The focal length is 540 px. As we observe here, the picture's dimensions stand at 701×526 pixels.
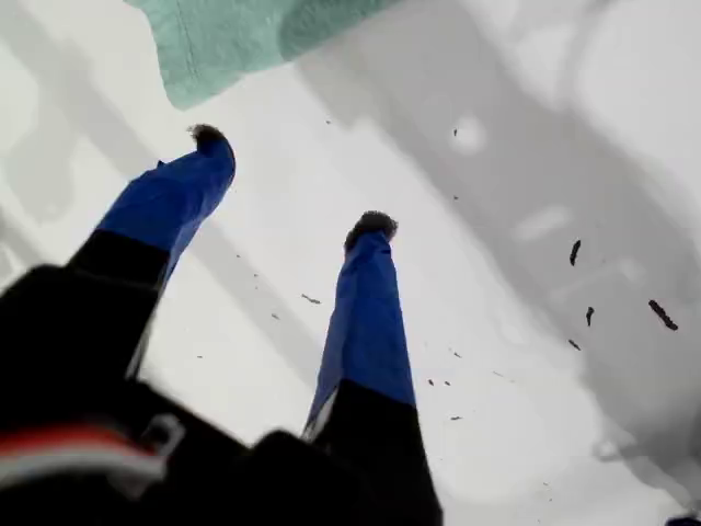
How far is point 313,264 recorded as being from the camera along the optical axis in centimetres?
26.8

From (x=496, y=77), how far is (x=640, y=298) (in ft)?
0.328

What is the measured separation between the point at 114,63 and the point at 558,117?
0.633ft

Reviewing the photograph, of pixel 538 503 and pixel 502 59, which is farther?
pixel 538 503

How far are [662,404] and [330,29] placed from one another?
0.204 metres

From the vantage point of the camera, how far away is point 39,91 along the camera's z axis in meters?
0.277

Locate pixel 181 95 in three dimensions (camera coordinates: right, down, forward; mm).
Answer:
(-74, -74, 240)

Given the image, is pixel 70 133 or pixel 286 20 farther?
pixel 70 133

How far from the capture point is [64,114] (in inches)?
11.04

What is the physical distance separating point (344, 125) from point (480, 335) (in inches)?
4.51

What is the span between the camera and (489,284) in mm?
231

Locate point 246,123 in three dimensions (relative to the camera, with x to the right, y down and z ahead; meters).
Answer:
(-0.043, -0.061, 0.235)

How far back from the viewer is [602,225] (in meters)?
0.194

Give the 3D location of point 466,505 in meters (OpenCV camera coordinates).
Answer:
(0.074, 0.150, 0.335)

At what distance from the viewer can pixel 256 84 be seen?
0.724ft

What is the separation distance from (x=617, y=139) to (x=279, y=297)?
0.181m

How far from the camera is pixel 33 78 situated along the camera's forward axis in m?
0.273

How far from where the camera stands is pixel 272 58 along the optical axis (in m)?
0.210

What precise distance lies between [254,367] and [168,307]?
0.221 feet

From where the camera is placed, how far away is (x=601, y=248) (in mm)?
199
